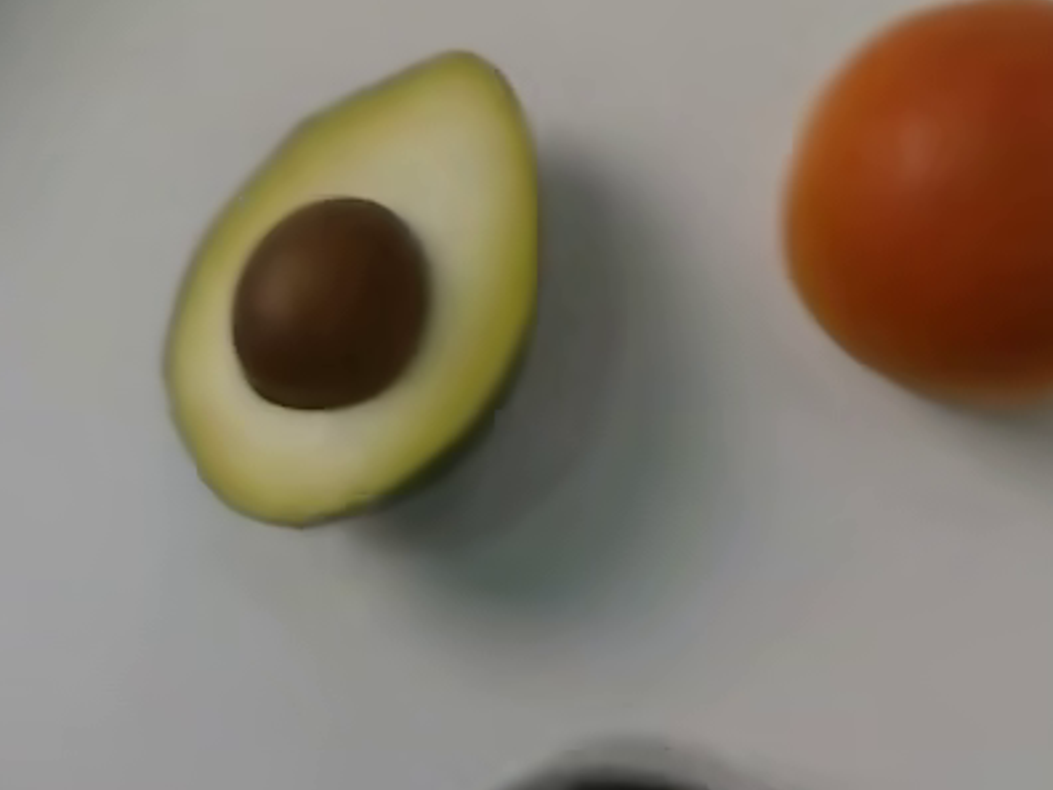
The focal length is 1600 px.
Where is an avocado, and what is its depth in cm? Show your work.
Position in the image: (352, 317)
Edges: (197, 466), (530, 133)
Size in pixels = √((530 − 197)² + (466 − 133)²) = 471 px
True size ≈ 8.3 cm
Depth = focal length × true size / size in pixels = 1600 × 8.3 / 471 = 28.2 cm
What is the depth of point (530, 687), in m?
0.31
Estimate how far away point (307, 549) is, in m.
0.32
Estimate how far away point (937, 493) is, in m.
0.30
